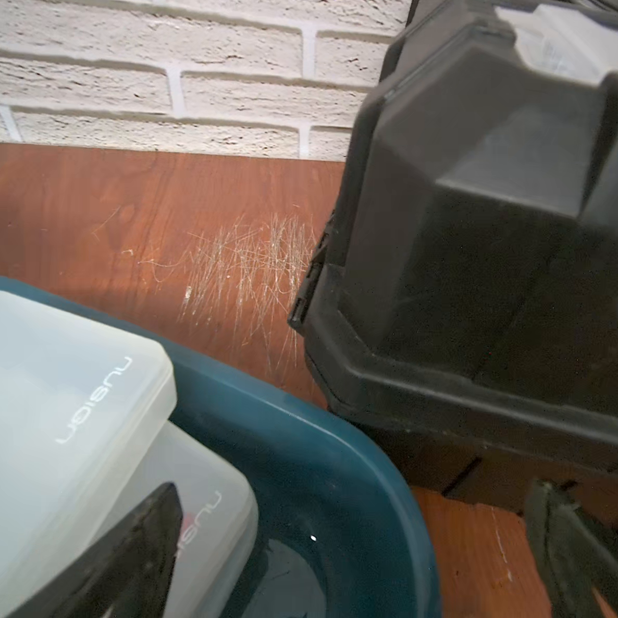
From the tips of the fingers, how far is it to the black toolbox at pixel <532, 334>?
I'd put it at 0.061 m.
Does the hand have to go higher or lower in its camera image to point at the blue tray at pixel <341, 560>?
Shift down.
What's the left-right separation from the fingertips to the blue tray at pixel <341, 560>?
Estimate: 0.007 m to the left.
